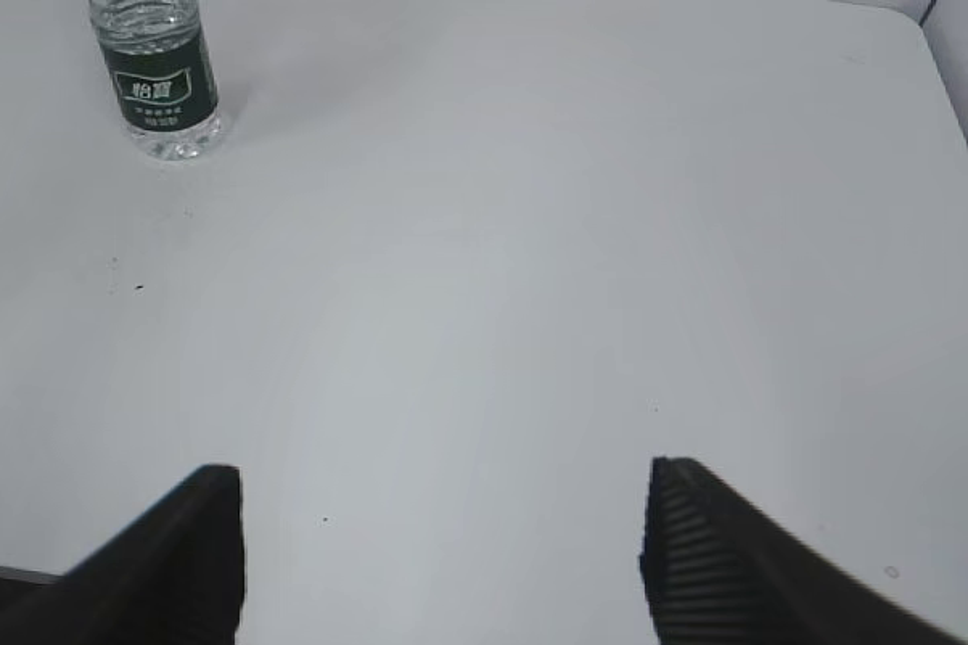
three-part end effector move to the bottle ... 6.1 inches to the left, 2.0 inches up and 14.7 inches forward
